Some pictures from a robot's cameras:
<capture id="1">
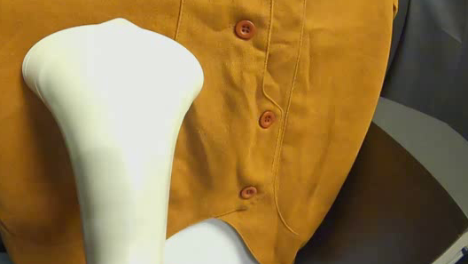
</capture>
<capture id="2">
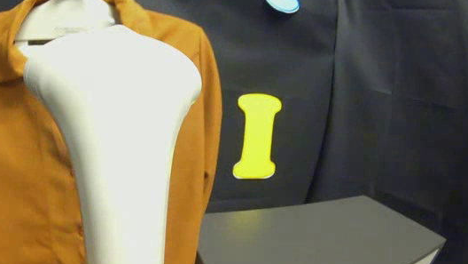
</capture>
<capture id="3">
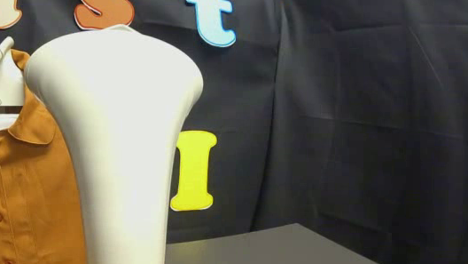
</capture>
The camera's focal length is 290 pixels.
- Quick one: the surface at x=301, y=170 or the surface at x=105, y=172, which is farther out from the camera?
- The surface at x=301, y=170.
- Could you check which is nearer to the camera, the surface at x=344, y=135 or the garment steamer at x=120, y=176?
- The garment steamer at x=120, y=176.
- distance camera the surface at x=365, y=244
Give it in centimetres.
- Approx. 86.8 cm.
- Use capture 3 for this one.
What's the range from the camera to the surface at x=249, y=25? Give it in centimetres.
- Approx. 111.6 cm.
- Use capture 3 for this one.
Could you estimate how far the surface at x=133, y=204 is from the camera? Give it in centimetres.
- Approx. 10.2 cm.
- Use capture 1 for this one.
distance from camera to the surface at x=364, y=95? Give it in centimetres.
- Approx. 27.1 cm.
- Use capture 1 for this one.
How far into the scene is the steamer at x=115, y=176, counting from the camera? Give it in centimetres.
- Approx. 10.4 cm.
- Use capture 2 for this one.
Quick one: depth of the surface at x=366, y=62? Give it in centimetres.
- Approx. 104.3 cm.
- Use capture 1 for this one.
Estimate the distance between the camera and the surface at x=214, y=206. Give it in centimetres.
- Approx. 26.5 cm.
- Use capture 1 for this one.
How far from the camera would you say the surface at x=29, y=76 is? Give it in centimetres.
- Approx. 13.8 cm.
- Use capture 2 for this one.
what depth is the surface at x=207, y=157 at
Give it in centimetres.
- Approx. 41.3 cm.
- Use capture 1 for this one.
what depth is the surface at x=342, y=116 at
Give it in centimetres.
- Approx. 27.3 cm.
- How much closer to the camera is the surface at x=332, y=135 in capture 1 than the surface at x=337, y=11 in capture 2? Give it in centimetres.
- 83.5 cm.
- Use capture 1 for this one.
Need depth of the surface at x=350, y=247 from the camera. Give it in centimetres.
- Approx. 29.7 cm.
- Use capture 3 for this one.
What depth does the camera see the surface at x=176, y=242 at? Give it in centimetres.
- Approx. 97.9 cm.
